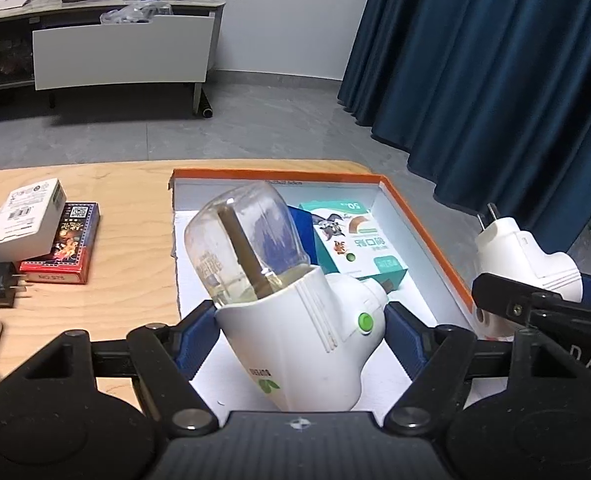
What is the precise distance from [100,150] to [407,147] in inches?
47.50

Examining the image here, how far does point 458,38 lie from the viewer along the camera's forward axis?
42.48 inches

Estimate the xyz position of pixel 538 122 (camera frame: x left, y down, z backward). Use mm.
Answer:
(-740, -351, -911)

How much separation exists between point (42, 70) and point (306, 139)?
1.01 metres

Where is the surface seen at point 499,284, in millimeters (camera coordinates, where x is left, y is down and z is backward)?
(-96, 22, -156)

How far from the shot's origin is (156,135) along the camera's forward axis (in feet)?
3.95

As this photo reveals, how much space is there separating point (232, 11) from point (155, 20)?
60.0 centimetres

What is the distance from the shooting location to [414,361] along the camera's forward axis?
11.1 centimetres

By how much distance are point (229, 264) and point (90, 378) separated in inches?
2.54

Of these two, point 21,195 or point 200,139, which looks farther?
point 200,139

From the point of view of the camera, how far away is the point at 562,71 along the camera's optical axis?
0.79 metres

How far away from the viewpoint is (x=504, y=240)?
0.18 m

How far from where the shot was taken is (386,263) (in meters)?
0.32

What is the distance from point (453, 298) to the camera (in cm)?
30.6

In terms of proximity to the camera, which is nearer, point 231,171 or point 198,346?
point 198,346

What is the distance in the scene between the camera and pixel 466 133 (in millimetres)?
1122

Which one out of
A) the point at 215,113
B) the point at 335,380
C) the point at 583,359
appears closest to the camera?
the point at 583,359

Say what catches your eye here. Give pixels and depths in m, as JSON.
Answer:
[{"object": "table", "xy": [131, 232], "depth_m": 0.333}, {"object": "open box", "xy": [421, 252], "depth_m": 0.352}, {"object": "vaporizer", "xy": [299, 332], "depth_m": 0.122}]
